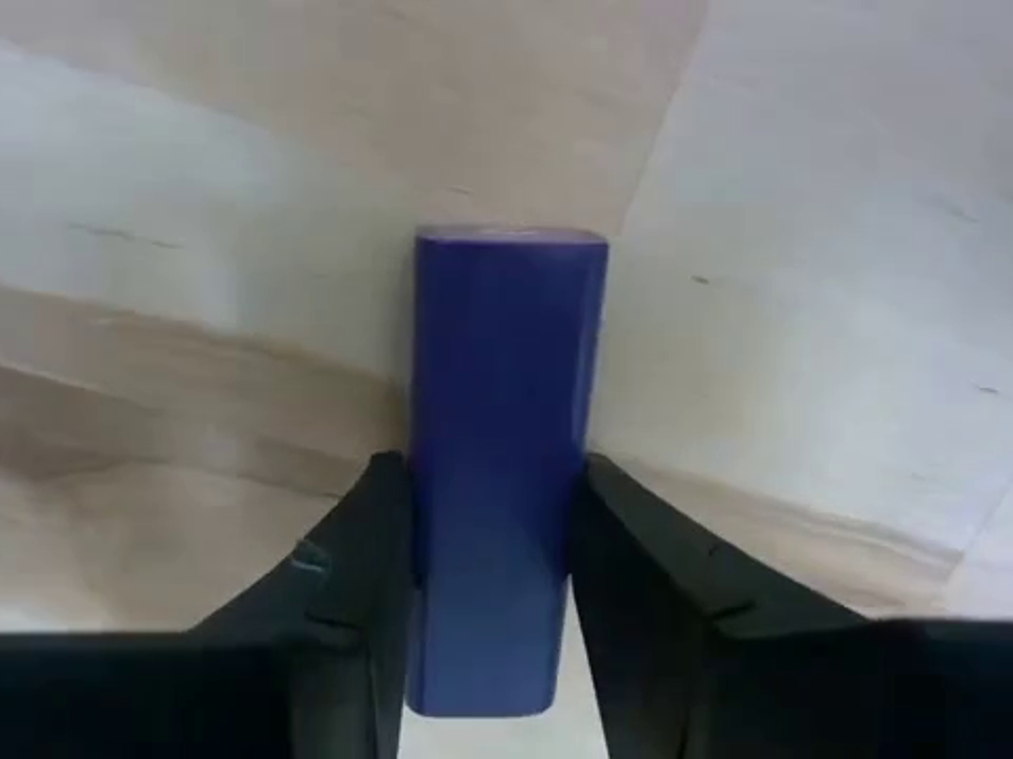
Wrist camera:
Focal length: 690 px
The breadth of the dark purple block seen at <507, 281> is about 1 inch.
Measured from the camera, the dark purple block seen at <507, 281> is 3 inches away.
